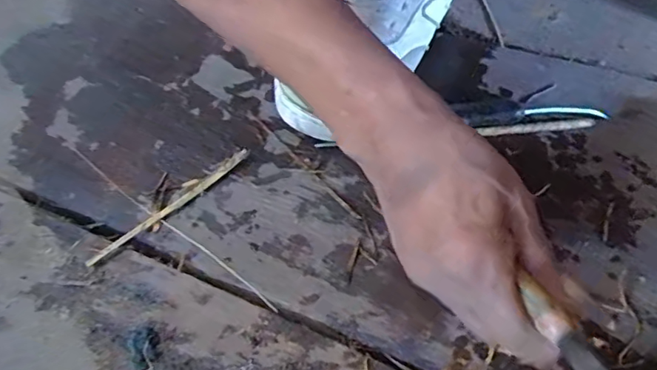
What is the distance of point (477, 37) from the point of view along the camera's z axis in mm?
426

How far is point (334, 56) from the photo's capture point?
0.256 m

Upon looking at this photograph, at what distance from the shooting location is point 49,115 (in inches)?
15.86

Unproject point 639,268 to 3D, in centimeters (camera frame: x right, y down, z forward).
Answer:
(17.9, 4.8, 30.5)

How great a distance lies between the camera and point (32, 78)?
42.4cm

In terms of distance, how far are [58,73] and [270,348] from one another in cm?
28.8

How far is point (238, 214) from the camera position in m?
0.346

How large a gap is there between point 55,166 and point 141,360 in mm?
166

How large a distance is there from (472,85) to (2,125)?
356 mm

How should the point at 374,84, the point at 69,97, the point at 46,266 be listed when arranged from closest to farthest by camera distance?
the point at 374,84 → the point at 46,266 → the point at 69,97

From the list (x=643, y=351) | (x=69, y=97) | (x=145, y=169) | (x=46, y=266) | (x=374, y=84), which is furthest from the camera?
(x=69, y=97)

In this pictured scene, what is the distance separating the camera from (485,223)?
0.744 ft

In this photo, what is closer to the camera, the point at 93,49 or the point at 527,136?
the point at 527,136

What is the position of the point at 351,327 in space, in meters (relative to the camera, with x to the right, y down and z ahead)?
(0.013, 0.081, 0.301)

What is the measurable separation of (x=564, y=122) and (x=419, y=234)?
180 millimetres

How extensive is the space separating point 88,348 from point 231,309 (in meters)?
0.083

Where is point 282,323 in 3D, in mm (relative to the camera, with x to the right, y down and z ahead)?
(-27, 80, 305)

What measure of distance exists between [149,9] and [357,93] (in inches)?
11.11

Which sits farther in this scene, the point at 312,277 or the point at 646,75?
the point at 646,75

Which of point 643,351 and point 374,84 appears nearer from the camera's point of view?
point 374,84

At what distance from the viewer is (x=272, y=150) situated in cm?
37.0

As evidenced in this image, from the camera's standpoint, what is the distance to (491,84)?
38.7 cm

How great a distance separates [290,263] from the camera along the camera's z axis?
1.067 feet
